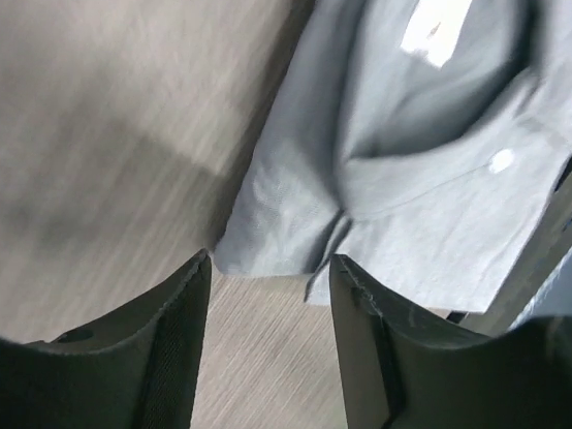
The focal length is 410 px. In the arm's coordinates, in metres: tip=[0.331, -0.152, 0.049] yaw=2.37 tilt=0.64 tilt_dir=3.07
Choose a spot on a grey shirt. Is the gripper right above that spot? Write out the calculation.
Grey shirt: at (407, 165)
Going straight down, the gripper lands at: (244, 229)
Gap right in the image ~ 0.061 m
Gap up in the image ~ 0.025 m
Image right, in the arm's axes = (cos(yaw), sin(yaw)) = (cos(2.37), sin(2.37)) = (-0.717, 0.697)
Image up, in the arm's axes = (-sin(yaw), cos(yaw)) = (-0.697, -0.717)
Move = gap right * image right + gap up * image up = 0.061 * (-0.717, 0.697) + 0.025 * (-0.697, -0.717) = (-0.061, 0.025) m
New position = tip + move = (0.331, -0.152) + (-0.061, 0.025) = (0.270, -0.127) m
Distance to move = sqrt((-0.061)**2 + 0.025**2) = 0.066 m
Lined up (within 0.02 m)? 0.066 >= 0.02, so no
